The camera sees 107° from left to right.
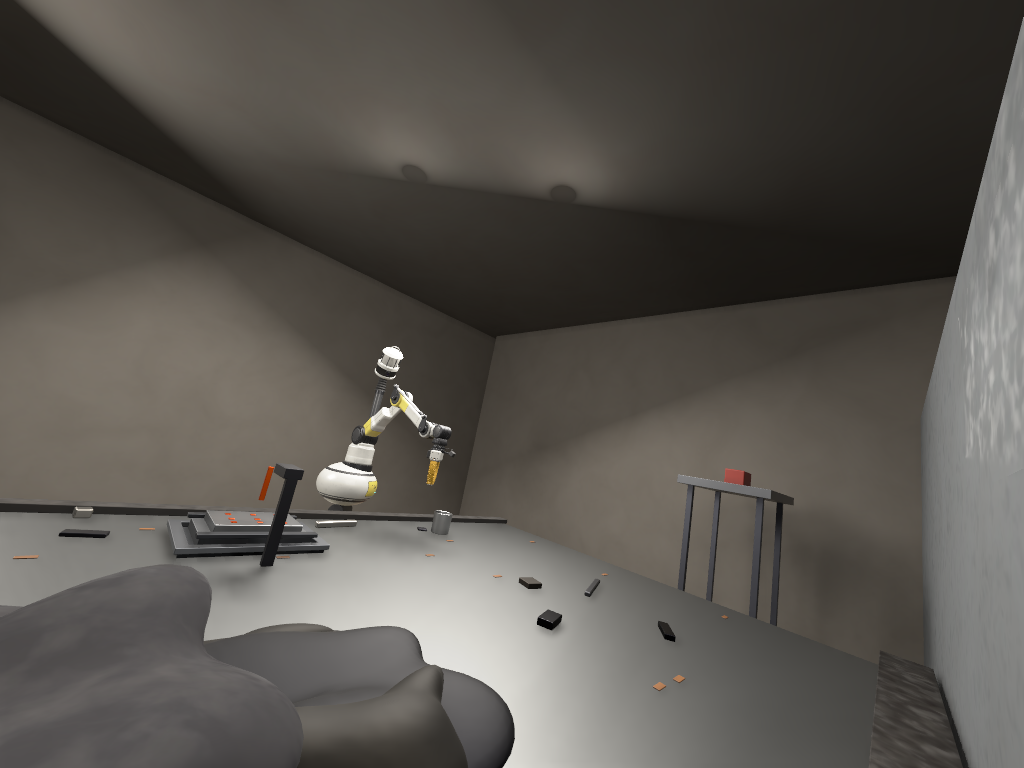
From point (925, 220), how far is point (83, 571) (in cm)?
311.6

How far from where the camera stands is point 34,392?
2125mm

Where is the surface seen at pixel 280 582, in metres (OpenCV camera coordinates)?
(-0.595, 0.510, 0.973)

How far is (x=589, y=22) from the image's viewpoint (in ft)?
3.887

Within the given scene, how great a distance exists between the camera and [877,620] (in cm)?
185.1

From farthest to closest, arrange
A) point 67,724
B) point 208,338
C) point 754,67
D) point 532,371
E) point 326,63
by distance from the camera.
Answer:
1. point 532,371
2. point 208,338
3. point 326,63
4. point 754,67
5. point 67,724

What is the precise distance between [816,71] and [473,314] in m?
3.065

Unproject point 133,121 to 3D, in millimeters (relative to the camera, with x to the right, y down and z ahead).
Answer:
(-2036, -1412, 2037)

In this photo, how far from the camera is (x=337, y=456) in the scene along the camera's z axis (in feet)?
10.785

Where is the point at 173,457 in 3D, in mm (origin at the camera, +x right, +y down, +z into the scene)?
(-2268, 492, 2536)

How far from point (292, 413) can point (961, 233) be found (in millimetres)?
4120

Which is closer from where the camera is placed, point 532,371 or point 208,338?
point 208,338

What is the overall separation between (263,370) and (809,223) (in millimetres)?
3569

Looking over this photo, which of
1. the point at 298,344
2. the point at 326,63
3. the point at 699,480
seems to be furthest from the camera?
the point at 298,344

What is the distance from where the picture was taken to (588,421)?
329.9cm

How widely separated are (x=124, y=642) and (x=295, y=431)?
3088 mm

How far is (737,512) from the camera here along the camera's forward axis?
2367 mm

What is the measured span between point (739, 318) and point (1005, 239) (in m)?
2.407

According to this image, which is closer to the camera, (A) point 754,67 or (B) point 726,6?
(B) point 726,6

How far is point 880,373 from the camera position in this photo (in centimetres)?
208.5

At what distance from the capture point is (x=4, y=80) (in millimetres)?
1922

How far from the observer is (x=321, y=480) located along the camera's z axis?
2149 millimetres

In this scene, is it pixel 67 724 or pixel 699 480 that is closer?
pixel 67 724
